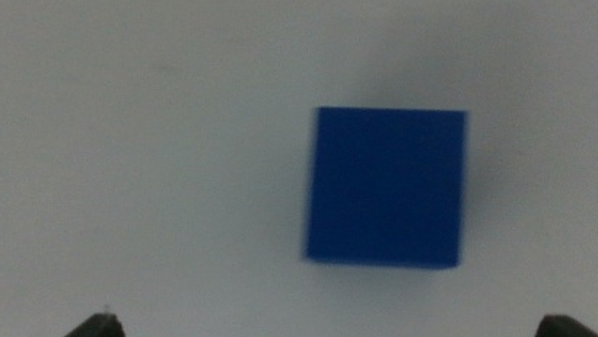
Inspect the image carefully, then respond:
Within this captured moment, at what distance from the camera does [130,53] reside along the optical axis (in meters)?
0.278

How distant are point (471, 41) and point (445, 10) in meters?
0.017

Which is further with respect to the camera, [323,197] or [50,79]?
[50,79]

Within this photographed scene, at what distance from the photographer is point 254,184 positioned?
263 mm

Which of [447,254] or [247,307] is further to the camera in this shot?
[247,307]

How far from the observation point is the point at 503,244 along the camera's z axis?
25.1cm

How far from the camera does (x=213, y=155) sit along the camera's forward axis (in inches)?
10.49

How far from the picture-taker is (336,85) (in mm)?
268

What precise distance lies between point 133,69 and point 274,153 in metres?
0.070

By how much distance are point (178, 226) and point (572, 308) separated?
0.152 meters

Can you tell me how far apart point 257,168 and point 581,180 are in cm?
12.4

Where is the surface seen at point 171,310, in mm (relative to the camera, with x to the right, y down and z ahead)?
(-50, 56, 256)

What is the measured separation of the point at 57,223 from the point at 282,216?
0.092m

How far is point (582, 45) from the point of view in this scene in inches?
10.39

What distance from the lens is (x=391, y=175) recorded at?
20.6cm

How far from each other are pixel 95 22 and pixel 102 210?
81mm

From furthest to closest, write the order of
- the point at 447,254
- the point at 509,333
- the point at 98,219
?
1. the point at 98,219
2. the point at 509,333
3. the point at 447,254

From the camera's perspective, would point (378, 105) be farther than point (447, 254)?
Yes

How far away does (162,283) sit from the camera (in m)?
0.258

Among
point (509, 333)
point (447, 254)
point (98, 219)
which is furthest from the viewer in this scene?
point (98, 219)

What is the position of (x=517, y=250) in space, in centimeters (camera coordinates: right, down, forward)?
(8.2, 3.1, 25.0)

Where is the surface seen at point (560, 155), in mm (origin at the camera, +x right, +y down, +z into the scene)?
(100, -5, 256)

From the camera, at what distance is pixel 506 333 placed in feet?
0.804
